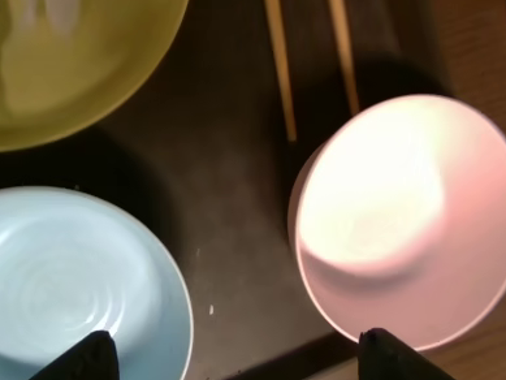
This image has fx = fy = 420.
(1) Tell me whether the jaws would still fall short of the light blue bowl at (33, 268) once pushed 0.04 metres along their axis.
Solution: yes
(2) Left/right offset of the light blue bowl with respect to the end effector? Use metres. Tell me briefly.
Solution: Around 0.099 metres to the left.
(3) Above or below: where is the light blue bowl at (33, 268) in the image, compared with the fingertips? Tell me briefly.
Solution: The light blue bowl at (33, 268) appears above the fingertips in the image.
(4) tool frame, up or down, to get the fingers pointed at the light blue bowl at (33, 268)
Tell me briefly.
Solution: Shift down.
